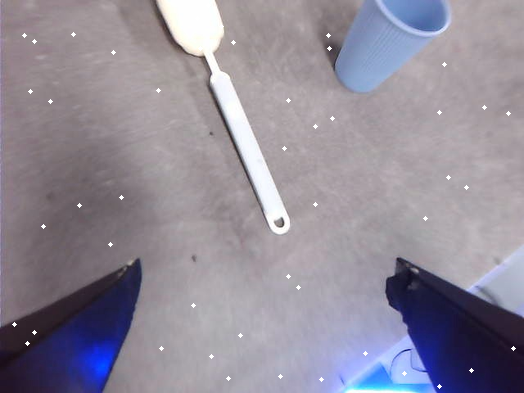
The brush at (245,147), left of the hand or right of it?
Left, no doubt.
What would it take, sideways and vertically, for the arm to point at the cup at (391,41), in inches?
You'd go 4.5 inches to the right and 3.4 inches up.
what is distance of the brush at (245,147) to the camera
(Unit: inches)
Around 13.5 inches.
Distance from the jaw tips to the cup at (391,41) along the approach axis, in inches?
Approximately 10.3 inches.
